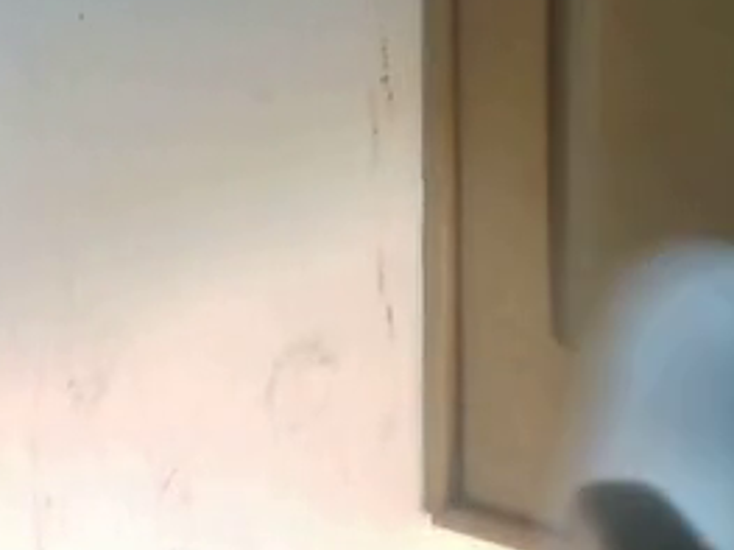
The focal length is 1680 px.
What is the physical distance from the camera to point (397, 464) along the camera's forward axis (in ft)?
1.339

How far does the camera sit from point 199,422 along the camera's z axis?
0.346 metres

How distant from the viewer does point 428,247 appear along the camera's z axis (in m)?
0.401

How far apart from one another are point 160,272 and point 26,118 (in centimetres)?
4.9

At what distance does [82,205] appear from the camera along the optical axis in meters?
0.307

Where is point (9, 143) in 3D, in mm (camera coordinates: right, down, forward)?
(-62, -23, 290)

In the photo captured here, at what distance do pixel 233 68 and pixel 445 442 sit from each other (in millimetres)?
122

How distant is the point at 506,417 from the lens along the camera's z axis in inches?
15.70

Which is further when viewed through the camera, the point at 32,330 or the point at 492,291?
the point at 492,291

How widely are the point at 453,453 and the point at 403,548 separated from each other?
0.089 ft

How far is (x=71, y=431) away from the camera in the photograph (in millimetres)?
314

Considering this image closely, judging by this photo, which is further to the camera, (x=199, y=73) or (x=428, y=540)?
(x=428, y=540)

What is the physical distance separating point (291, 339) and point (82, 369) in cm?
6.5

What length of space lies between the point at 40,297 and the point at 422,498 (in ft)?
0.482

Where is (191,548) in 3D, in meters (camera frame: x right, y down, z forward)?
(-0.036, 0.057, 0.349)

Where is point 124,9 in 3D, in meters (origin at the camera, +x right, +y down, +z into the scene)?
(-0.045, -0.049, 0.309)

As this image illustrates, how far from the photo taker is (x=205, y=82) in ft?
1.083

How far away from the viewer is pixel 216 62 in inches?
13.06

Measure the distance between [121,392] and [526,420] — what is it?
0.110m

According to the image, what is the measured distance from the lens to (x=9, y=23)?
0.938ft
